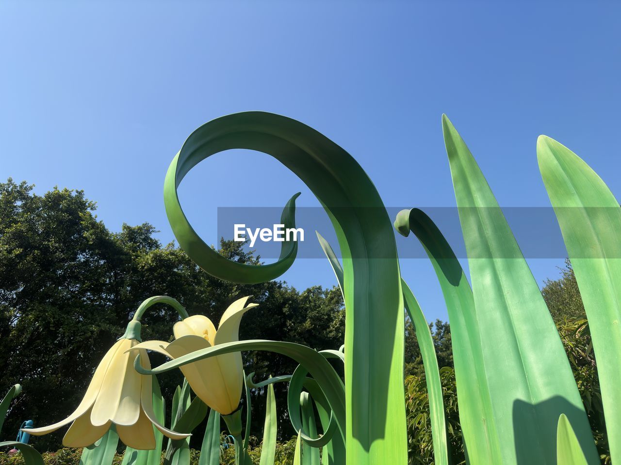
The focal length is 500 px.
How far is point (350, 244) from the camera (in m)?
1.32
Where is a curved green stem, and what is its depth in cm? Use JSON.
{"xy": [159, 301], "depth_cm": 220.1}
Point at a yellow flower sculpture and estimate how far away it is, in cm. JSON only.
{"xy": [115, 402], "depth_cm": 193.8}
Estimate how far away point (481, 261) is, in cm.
131.6
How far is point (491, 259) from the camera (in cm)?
132.0
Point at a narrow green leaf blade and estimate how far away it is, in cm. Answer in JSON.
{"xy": [332, 261], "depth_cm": 190.7}
